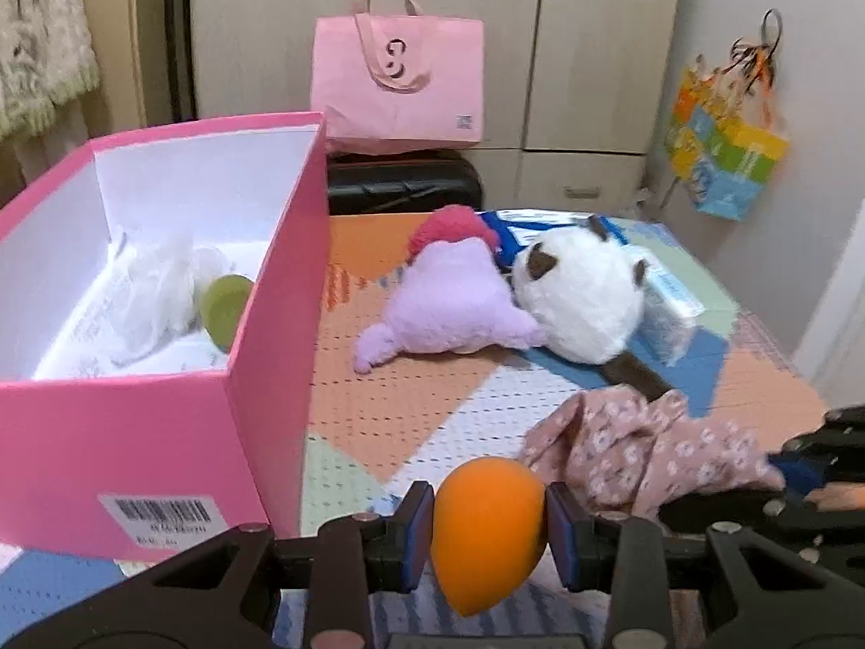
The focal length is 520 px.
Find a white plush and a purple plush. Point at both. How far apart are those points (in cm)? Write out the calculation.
White plush: pixel (588, 301), depth ≈ 28.2 cm
Purple plush: pixel (453, 301), depth ≈ 28.9 cm
Gap across the image ≈ 7.5 cm
Depth gap = 28.9 − 28.2 = 0.7 cm
Straight-line distance = √(gap across the image² + depth gap²) = √(7.5² + 0.7²) = 7.5 cm
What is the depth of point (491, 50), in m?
0.926
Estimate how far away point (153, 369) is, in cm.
26.7
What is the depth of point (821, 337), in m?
0.788
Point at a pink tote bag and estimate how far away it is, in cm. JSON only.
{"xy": [393, 83], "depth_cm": 81.6}
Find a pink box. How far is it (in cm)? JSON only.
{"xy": [55, 466], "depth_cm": 12.9}
